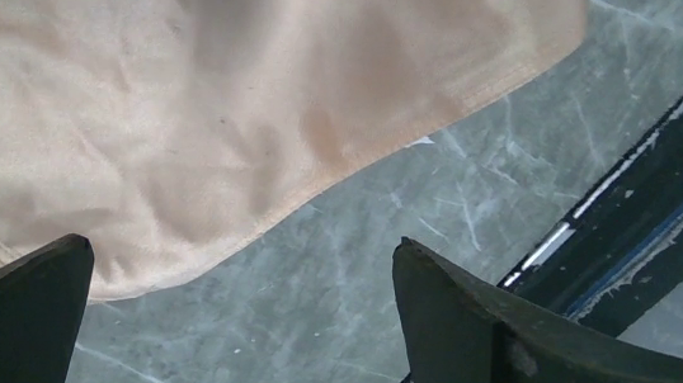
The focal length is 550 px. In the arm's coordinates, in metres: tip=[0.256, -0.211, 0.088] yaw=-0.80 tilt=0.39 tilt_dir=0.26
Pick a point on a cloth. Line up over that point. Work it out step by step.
Cloth: at (107, 57)
Going straight down, the gripper lands at: (207, 122)
Gap right in the image ≈ -0.034 m
Gap up in the image ≈ 0.029 m
Image right, in the arm's axes = (cos(yaw), sin(yaw)) = (cos(-0.80), sin(-0.80)) = (0.697, -0.717)
Image up, in the arm's axes = (-sin(yaw), cos(yaw)) = (0.717, 0.697)
Move = gap right * image right + gap up * image up = -0.034 * (0.697, -0.717) + 0.029 * (0.717, 0.697) = (-0.003, 0.045) m
Target = tip + move = (0.256, -0.211) + (-0.003, 0.045) = (0.253, -0.166) m
Length of the move = sqrt((-0.003)^2 + 0.045^2) = 0.045 m
Lined up before the move (within 0.02 m)? 0.045 >= 0.02, so no
